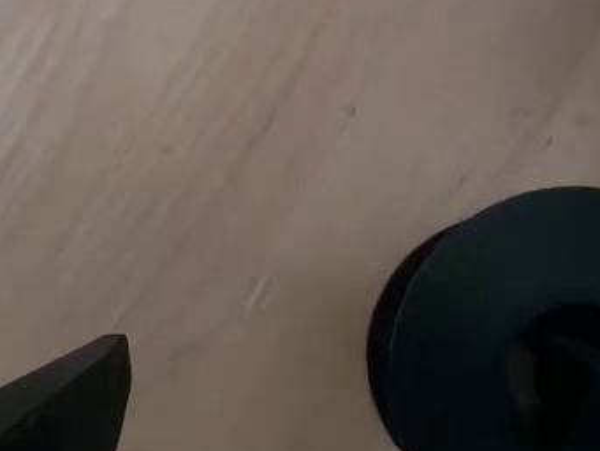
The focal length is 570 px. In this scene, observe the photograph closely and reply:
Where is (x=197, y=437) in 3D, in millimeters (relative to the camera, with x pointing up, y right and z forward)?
(-50, -24, 130)

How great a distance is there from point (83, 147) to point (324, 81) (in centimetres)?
6.2

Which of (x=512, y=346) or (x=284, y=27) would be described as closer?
(x=512, y=346)

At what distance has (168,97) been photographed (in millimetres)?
143

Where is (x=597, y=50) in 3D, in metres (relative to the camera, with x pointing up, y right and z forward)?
(0.043, 0.073, 0.145)

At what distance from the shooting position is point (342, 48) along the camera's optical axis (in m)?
0.14

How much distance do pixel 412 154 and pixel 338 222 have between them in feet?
0.08

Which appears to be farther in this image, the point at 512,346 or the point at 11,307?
the point at 11,307

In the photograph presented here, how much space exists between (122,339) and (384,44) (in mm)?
95

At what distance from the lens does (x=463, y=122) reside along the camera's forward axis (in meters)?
0.14

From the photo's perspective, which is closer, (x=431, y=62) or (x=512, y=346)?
(x=512, y=346)

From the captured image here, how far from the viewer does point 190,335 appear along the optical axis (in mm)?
134

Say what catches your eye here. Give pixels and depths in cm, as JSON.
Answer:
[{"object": "small round puck", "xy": [474, 335], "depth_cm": 10.3}]

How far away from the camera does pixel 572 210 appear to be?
107 mm

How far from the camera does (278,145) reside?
0.462ft

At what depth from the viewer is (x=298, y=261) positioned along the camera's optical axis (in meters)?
0.14

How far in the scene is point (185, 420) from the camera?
131mm
